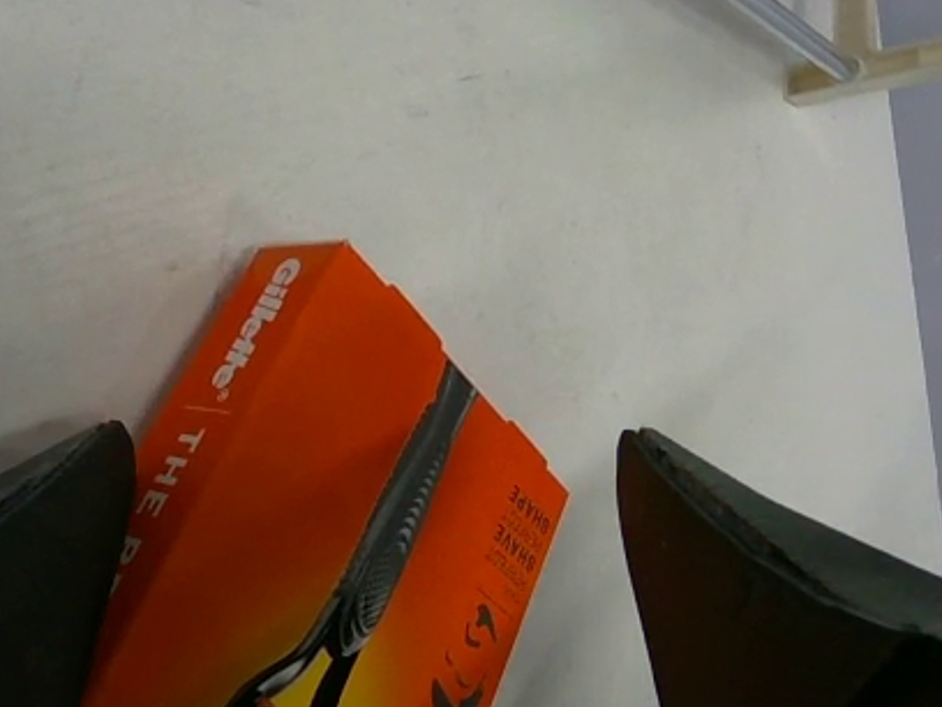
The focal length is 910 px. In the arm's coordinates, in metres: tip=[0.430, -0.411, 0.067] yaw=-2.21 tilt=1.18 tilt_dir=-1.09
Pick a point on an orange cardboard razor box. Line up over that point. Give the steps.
Orange cardboard razor box: at (345, 523)
Spot straight below the gripper: (316, 441)
Offset right in the picture ≈ 0.009 m
Offset up in the picture ≈ -0.014 m
Picture right, in the arm's axes = (cos(yaw), sin(yaw)) = (cos(-2.21), sin(-2.21)) = (-0.597, -0.803)
Picture up, in the arm's axes = (-sin(yaw), cos(yaw)) = (0.803, -0.597)
Move = offset right × picture right + offset up × picture up = 0.009 × (-0.597, -0.803) + (-0.014) × (0.803, -0.597) = (-0.017, 0.001) m
Target = tip + move = (0.430, -0.411) + (-0.017, 0.001) = (0.413, -0.410) m
Distance to move = √((-0.017)² + 0.001²) = 0.017 m
Lined up before moving (within 0.02 m)? 0.017 < 0.02, so yes
